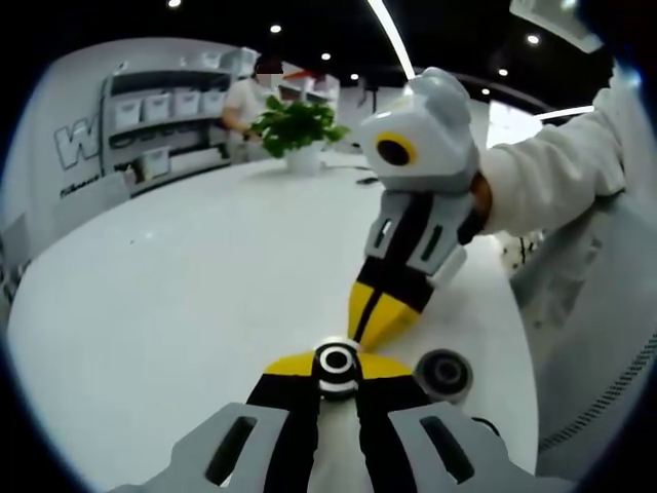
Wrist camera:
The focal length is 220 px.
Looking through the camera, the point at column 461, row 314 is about 0.177 m away.
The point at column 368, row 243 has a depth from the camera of 0.170 m.
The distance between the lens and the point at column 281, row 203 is 0.444 m.
